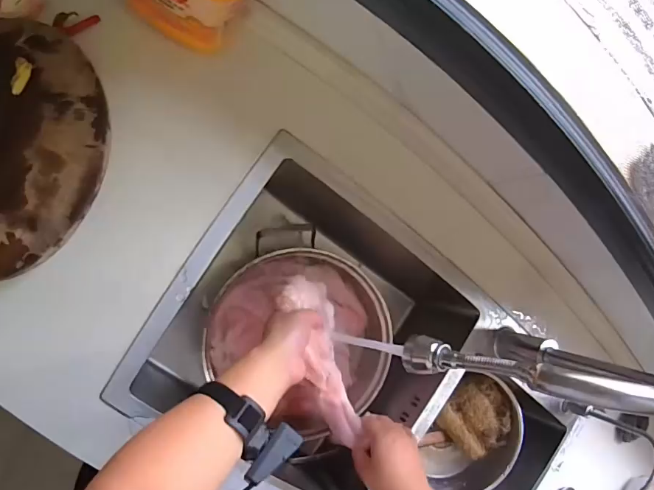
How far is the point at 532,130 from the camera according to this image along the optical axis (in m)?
0.453

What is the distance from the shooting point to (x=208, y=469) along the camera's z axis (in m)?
0.362

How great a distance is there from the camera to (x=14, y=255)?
1.378ft

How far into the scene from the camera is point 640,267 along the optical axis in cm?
50.0

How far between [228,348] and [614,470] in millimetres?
872

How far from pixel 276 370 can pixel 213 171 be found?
0.807ft

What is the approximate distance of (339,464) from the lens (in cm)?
70.1

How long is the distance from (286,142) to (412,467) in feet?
1.377

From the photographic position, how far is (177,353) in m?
0.693

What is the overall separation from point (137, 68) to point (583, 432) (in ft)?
3.129

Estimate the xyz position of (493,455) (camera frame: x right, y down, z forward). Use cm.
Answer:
(32.0, 38.2, 74.2)

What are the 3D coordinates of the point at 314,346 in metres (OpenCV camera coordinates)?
(-0.014, 0.118, 0.523)

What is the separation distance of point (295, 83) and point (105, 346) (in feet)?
1.291

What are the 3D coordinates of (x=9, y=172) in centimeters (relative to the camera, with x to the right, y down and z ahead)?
(-35.6, -9.3, 42.0)

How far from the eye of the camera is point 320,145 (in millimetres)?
561

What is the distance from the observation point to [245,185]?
54.4 centimetres

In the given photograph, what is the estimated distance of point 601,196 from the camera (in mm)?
466
